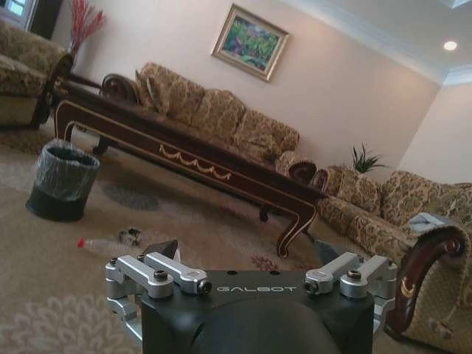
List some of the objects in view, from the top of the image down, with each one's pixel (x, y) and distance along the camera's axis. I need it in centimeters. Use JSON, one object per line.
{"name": "red decorative branches", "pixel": [86, 19], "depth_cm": 324.1}
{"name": "gold framed painting", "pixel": [246, 41], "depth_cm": 352.2}
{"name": "brown floral sofa", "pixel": [30, 64], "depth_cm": 202.9}
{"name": "brown floral sofa", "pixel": [216, 116], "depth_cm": 338.1}
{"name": "dark wooden coffee table", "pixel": [138, 132], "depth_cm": 165.6}
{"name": "green potted plant", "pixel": [362, 163], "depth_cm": 370.5}
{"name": "black trash can", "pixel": [66, 175], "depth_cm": 113.7}
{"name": "folded cloth", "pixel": [422, 222], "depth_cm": 191.8}
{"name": "clear plastic bottle", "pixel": [109, 248], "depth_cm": 112.5}
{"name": "brown floral sofa", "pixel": [434, 304], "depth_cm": 140.6}

